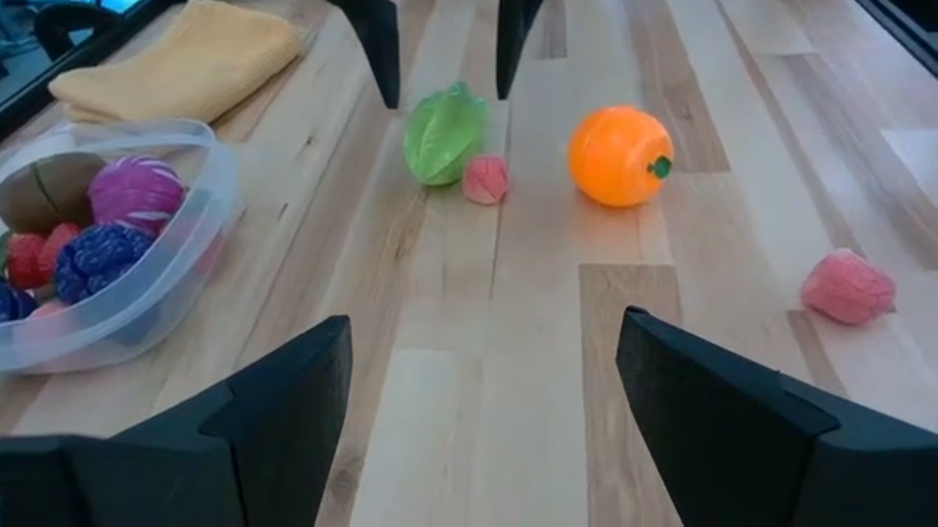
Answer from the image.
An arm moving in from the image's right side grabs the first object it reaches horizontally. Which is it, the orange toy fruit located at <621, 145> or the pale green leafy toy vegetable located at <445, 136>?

The orange toy fruit

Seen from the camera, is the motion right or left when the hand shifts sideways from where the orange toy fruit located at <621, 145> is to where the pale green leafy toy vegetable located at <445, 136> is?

Left

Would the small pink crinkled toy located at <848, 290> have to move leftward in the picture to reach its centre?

Yes

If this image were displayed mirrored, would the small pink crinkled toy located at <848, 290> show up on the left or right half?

Left

